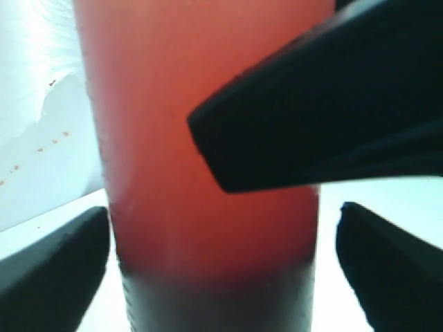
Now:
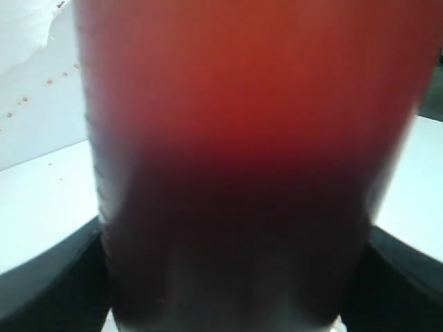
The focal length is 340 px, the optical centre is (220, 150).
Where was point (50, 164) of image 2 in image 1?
[38, 227]
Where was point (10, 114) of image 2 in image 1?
[2, 182]
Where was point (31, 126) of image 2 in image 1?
[21, 191]
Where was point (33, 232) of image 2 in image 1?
hidden
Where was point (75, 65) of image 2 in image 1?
[64, 133]
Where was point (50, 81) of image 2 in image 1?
[41, 149]
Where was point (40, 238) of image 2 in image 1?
hidden
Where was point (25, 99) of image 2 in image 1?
[16, 168]
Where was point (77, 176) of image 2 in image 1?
hidden
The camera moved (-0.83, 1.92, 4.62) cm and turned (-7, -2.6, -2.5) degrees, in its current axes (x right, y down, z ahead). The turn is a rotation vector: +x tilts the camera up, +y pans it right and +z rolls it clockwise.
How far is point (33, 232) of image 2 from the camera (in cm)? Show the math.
In image 1: hidden, so can't triangulate
Depth by eye: about 38.2 cm
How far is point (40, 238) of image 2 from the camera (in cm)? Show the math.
In image 1: hidden, so can't triangulate
Depth by eye: about 37.2 cm
